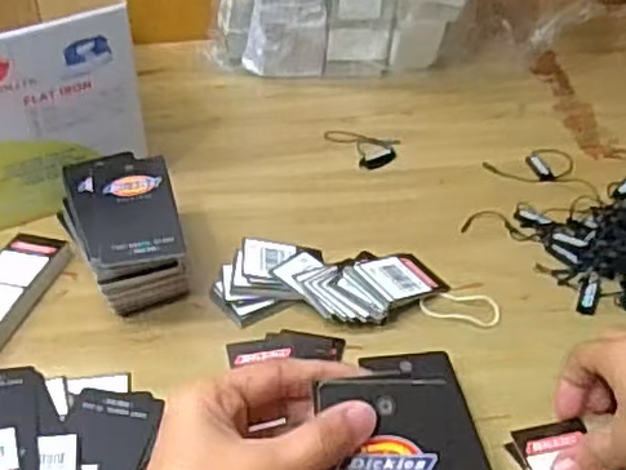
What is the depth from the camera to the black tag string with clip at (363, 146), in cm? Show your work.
Edges: (323, 136), (398, 153)
Real size parallel to the image plane ≈ 6.0 cm
Size in pixels = √((398 - 323)² + (153 - 136)²) = 77 px
Focal length ≈ 790 px
Distance from the camera = focal length · real size / size in pixels = 790 · 6.0 / 77 = 61.6 cm
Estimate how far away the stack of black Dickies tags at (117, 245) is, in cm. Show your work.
Edges: (105, 156), (143, 312)
Real size parallel to the image plane ≈ 10.2 cm
Size in pixels = √((143 - 105)² + (312 - 156)²) = 161 px
Distance from the camera = focal length · real size / size in pixels = 790 · 10.2 / 161 = 50.0 cm
